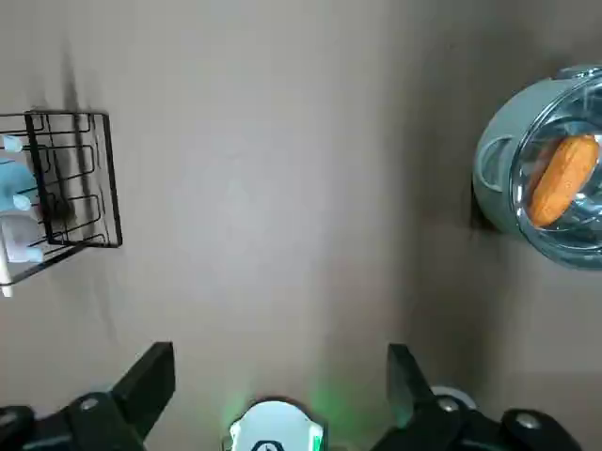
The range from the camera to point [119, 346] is 71.4 centimeters.
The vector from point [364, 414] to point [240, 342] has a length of 28.9 centimeters.
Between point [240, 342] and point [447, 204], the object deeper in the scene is point [240, 342].
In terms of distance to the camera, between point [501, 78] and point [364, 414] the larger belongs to point [364, 414].
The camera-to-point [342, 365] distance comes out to 69.5 centimeters.
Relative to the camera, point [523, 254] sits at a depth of 61.0 centimeters.
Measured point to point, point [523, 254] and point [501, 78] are 28.6 centimeters apart.
